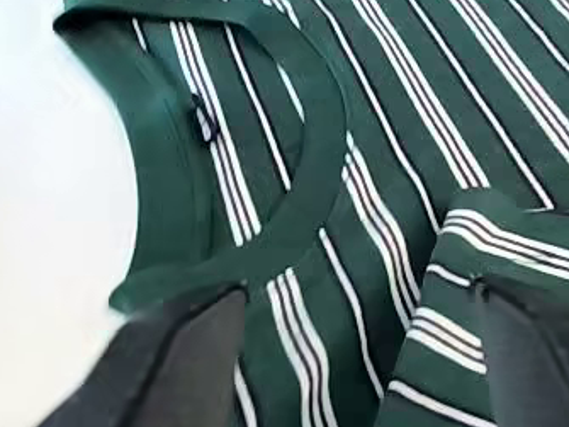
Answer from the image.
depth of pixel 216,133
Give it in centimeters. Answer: ~21.4 cm
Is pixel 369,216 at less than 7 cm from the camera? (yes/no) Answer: no
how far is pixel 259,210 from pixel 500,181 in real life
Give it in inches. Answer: ~3.6 in
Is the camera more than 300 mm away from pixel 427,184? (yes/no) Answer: no
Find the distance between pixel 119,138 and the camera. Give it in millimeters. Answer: ~225 mm
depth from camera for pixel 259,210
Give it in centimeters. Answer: ~19.7 cm
